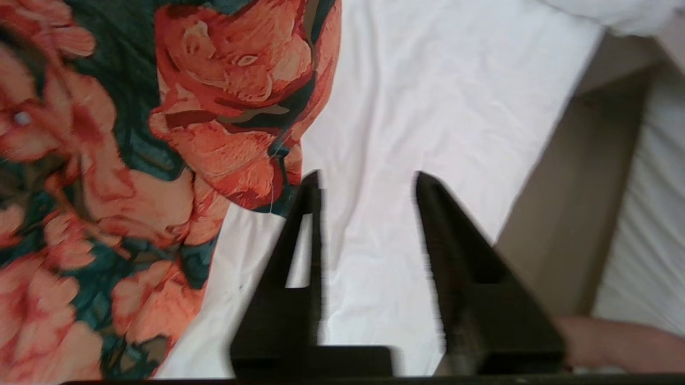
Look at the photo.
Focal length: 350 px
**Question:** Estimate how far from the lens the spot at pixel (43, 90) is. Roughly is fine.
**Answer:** around 36 cm

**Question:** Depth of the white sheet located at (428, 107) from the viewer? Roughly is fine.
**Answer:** around 58 cm

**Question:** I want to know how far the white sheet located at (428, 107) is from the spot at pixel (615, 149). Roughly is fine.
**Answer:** around 122 cm

